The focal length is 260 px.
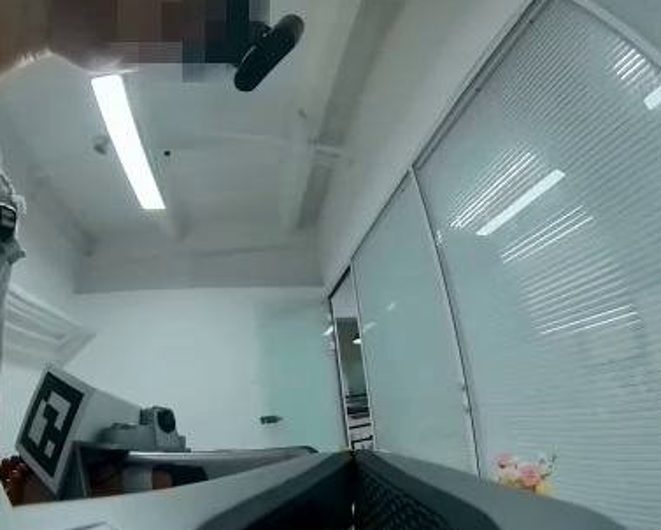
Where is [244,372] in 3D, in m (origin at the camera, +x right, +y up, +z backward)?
(-0.982, -1.162, -2.737)

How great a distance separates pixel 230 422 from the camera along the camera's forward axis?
95.98 inches

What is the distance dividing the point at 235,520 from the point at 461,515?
0.058 meters

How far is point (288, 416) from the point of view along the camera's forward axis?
257.7 cm

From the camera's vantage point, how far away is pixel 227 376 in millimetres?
2682

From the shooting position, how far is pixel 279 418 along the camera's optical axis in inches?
100.38

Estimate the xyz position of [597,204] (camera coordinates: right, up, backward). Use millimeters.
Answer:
(784, 231, -587)

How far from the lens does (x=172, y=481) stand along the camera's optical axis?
9.5cm

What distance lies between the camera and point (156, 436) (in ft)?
0.461

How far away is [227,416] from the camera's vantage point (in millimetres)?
2460

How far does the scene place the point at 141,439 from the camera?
0.404 feet
